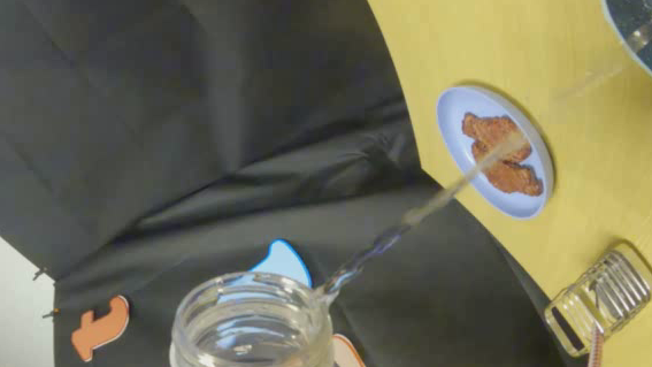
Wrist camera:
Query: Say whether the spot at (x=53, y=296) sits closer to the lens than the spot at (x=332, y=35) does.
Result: No.
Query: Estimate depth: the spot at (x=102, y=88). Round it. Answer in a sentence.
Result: From the lens, the spot at (x=102, y=88) is about 0.73 metres away.
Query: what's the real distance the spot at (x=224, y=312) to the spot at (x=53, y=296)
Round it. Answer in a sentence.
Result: A straight line from the spot at (x=224, y=312) to the spot at (x=53, y=296) would be 1.63 metres long.
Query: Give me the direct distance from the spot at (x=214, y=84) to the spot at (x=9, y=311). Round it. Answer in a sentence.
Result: The estimated distance from the spot at (x=9, y=311) to the spot at (x=214, y=84) is 1.46 metres.
